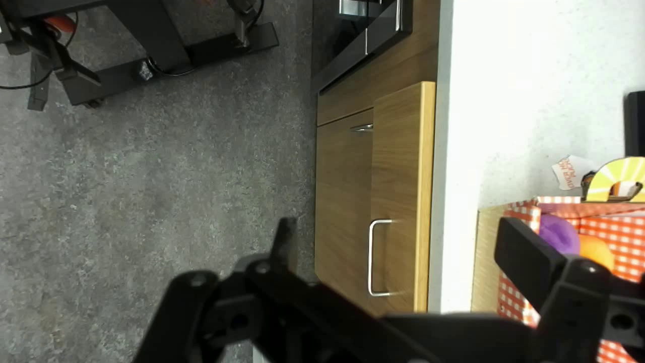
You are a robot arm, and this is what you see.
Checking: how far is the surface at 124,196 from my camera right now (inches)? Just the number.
45.1
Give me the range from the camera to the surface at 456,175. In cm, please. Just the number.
40.4
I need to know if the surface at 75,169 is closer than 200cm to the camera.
Yep
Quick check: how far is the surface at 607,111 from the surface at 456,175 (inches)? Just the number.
8.1
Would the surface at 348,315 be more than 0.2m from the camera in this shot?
Nope
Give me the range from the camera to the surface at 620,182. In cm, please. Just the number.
31.3
